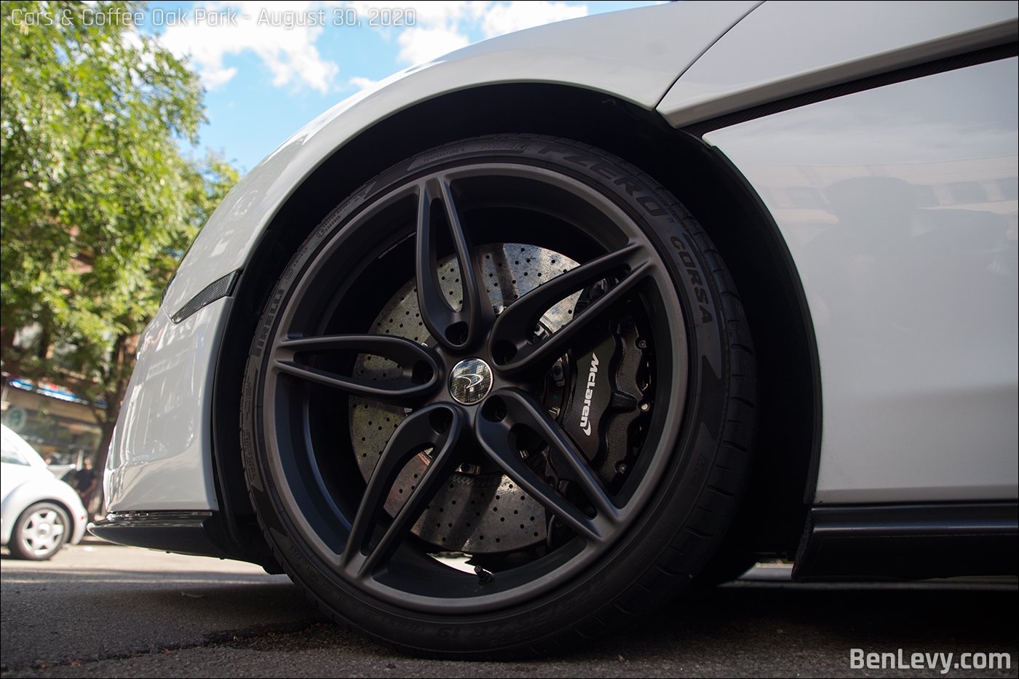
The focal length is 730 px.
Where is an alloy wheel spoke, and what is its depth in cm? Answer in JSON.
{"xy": [429, 274], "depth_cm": 89.3}
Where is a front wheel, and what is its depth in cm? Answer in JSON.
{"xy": [498, 401], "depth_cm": 83.9}
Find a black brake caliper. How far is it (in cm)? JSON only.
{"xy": [606, 396], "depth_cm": 87.8}
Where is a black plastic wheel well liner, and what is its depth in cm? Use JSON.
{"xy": [645, 153], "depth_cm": 90.4}
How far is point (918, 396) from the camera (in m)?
0.694
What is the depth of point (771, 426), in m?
0.854
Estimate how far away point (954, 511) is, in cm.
68.3
